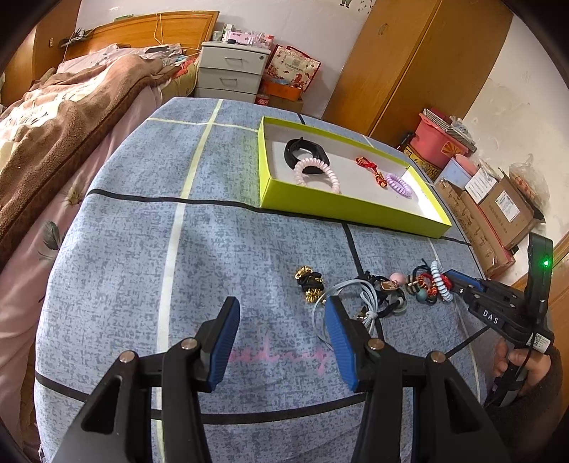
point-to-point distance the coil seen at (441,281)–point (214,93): 140 centimeters
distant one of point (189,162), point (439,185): Point (439,185)
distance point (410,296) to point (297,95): 161 centimeters
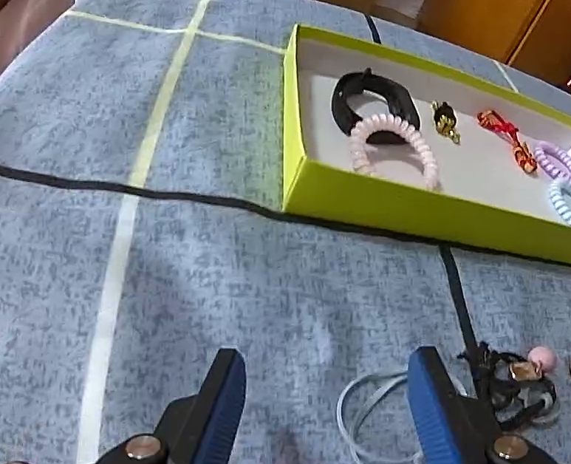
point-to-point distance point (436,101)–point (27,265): 30 centimeters
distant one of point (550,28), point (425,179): Point (550,28)
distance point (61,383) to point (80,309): 3 centimeters
